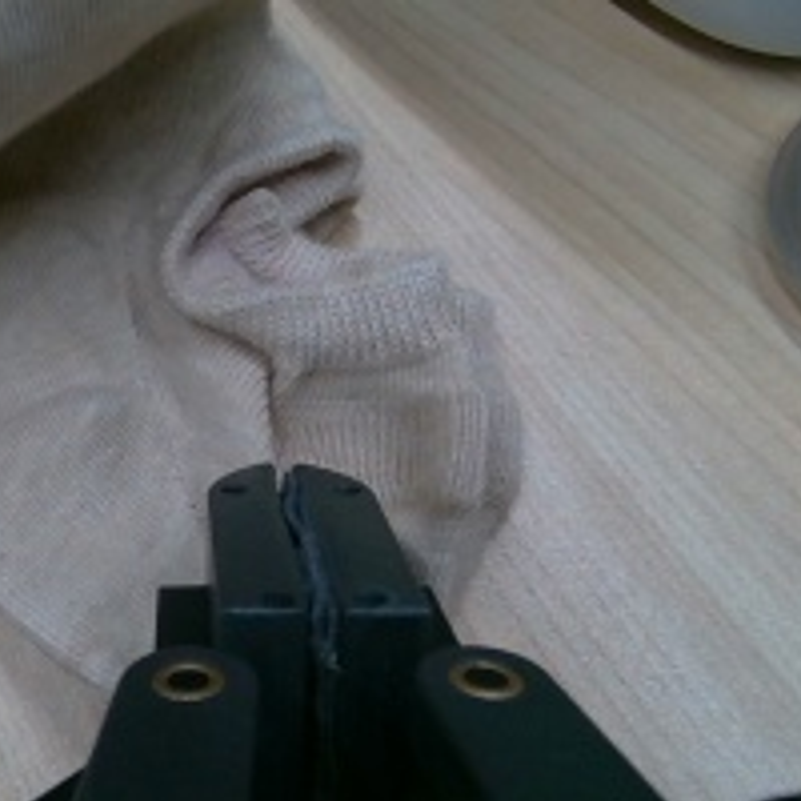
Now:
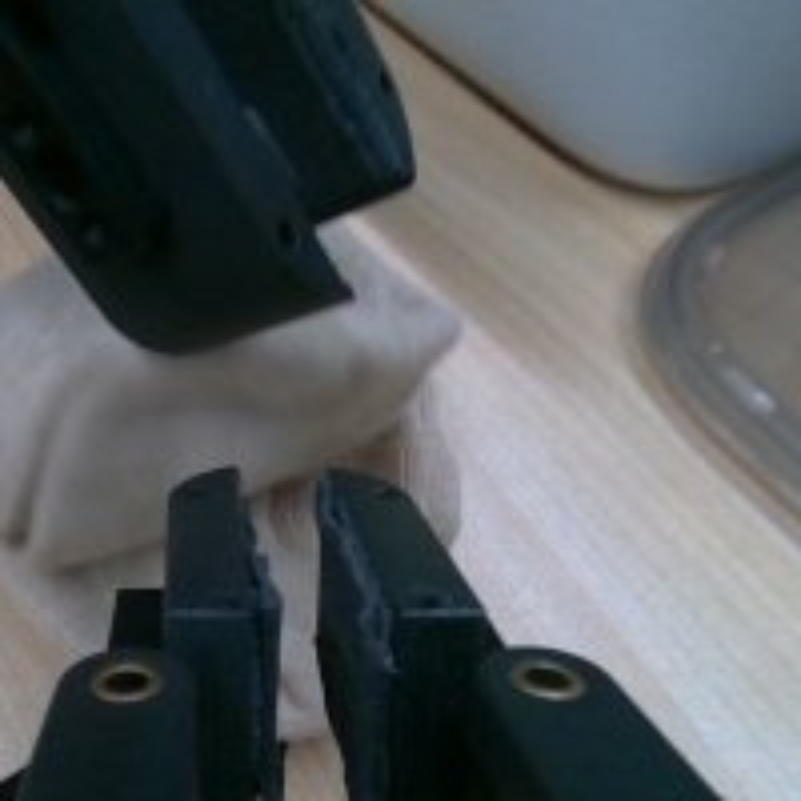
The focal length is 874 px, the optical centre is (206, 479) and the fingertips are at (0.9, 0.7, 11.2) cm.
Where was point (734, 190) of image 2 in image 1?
out of view
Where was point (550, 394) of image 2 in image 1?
[646, 319]
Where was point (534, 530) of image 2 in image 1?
[626, 492]
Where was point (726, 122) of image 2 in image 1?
out of view
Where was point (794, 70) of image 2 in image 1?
out of view
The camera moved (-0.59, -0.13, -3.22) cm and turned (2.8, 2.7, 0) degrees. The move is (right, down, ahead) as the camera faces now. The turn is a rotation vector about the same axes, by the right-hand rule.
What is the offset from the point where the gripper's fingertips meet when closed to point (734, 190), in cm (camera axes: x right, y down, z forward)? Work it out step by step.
In image 1: out of view, so can't triangulate
Depth by eye ≈ 18.3 cm
Right of the camera ≈ 11.2 cm
Down from the camera ≈ -6.1 cm
Offset = (right, down, depth) - fingertips = (11.2, -6.1, 18.3) - (0.9, 0.7, 11.2) = (10.3, -6.8, 7.1) cm
Would the fingertips close on that exact spot? no
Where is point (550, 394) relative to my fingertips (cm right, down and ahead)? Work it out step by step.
In image 1: (646, 319)
Lens distortion: small
Without the rotation = (646, 319) rotated by (-2.8, -2.7, 0) degrees = (592, 366)
Disparity in x = 592 - 550 = 42 px
Pixels from centre = 592 - 206 = 386 px
Depth = (focal length · move right - pixels from centre · move ahead) / disparity = (874 · (-0.59) - 386 · (-3.22)) / 42 = (-515.66 - (-1242.92)) / 42 = 727.26 / 42 = 17.3 cm
Right of the camera = (x - centre x) · depth / focal length = (550 - 206) · 17.3 / 874 = 6.8 cm
Down from the camera = (y - centre y) · depth / focal length = (394 - 479) · 17.3 / 874 = -1.7 cm
Offset = (right, down, depth) - fingertips = (6.8, -1.7, 17.3) - (0.9, 0.7, 11.2) = (5.9, -2.4, 6.1) cm
Would the fingertips close on that exact spot? no
